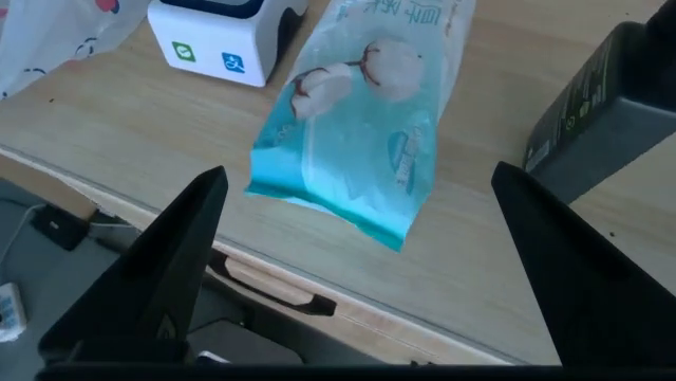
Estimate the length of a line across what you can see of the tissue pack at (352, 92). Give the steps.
Physical span ≈ 10.2 cm
Edges: (292, 69), (437, 126)
Apparent span = √((437 − 292)² + (126 − 69)²) = 156 px
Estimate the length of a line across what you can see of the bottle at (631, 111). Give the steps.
Physical span ≈ 5.8 cm
Edges: (580, 69), (665, 139)
Apparent span = √((665 − 580)² + (139 − 69)²) = 110 px
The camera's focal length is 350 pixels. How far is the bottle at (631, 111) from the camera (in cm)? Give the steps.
Depth = focal length × physical span / apparent span = 350 × 5.8 / 110 = 18.5 cm
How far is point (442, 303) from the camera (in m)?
0.233
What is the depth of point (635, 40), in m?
0.165
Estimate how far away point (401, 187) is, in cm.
19.0
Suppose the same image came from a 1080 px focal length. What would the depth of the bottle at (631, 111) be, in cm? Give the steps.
Depth = focal length × physical span / apparent span = 1080 × 5.8 / 110 = 56.9 cm
